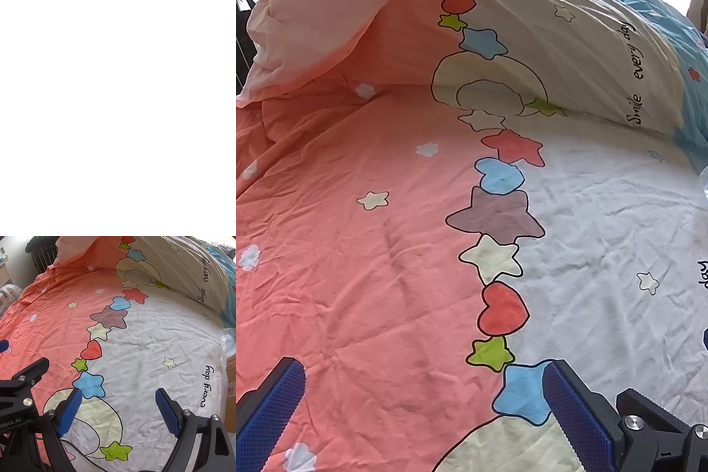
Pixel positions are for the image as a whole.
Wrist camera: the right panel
[request] If I'm looking through this camera, how far away is the bed sheet seen at (340,263)?
[reply] It's about 0.245 meters away.
[request] I'd like to know the distance between pixel (525,413) and pixel (382,123).
[reply] I get 0.380 meters.
[request] The bed sheet seen at (340,263) and pixel (285,144): distance?
[reply] It comes to 0.201 meters.
[request] Quick one: pixel (291,217) nearer the lens than pixel (382,123)?
[reply] yep
[request] distance camera pixel (395,196)
[reply] Approximately 0.299 meters.
[request] I'd like to know the distance between pixel (436,177) and pixel (291,217).
[reply] Close to 0.167 meters.
[request] Any idea how far pixel (646,311) is from pixel (395,196)?
[reply] It comes to 0.290 meters.
[request] Tell me how far into the scene pixel (525,413) sits, measured from the camera.
[reply] Pixel (525,413) sits about 0.191 meters away.
